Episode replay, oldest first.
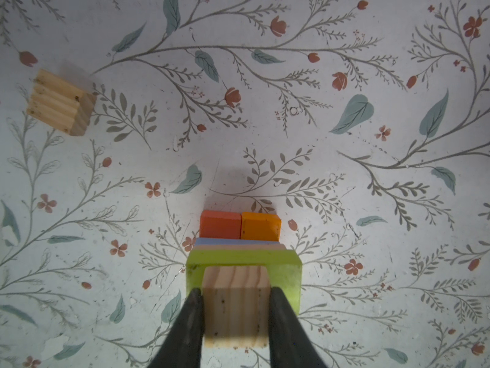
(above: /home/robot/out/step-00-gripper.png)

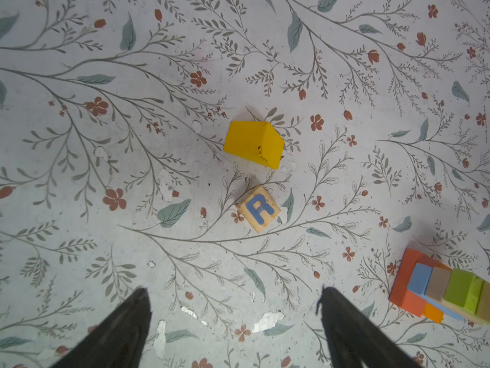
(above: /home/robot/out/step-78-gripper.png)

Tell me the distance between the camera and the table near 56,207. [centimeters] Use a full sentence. Relative to the camera, the table near 56,207 sits at a depth of 16.5 cm.
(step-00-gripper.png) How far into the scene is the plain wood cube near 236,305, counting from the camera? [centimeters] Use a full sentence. The plain wood cube near 236,305 is at a depth of 8.7 cm.
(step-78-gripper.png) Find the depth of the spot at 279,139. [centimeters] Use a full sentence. The spot at 279,139 lies at roughly 20.3 cm from the camera.
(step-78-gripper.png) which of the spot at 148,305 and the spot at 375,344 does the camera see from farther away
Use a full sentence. For the spot at 148,305 versus the spot at 375,344, the deeper object is the spot at 148,305.
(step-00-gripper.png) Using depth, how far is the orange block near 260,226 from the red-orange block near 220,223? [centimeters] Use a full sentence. Measured point to point, the orange block near 260,226 and the red-orange block near 220,223 are 2.8 cm apart.
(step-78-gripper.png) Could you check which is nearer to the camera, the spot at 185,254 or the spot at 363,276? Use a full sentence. From the camera's viewpoint, the closer of the spot at 185,254 and the spot at 363,276 is the spot at 185,254.
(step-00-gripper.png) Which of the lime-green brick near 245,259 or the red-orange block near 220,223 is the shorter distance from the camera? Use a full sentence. From the camera's viewpoint, the closer of the lime-green brick near 245,259 and the red-orange block near 220,223 is the lime-green brick.
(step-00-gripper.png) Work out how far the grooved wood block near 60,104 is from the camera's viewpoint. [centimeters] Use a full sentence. Measured from the camera, the grooved wood block near 60,104 is 13.1 cm away.
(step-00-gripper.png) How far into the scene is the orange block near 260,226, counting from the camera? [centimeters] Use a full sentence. Measured from the camera, the orange block near 260,226 is 15.1 cm away.
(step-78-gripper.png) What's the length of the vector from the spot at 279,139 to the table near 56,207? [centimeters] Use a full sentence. The segment joining the spot at 279,139 and the table near 56,207 has a length of 20.1 cm.
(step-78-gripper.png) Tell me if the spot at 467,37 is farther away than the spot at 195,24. yes
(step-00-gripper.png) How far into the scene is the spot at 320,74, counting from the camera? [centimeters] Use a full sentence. The image puts the spot at 320,74 at a depth of 14.9 cm.
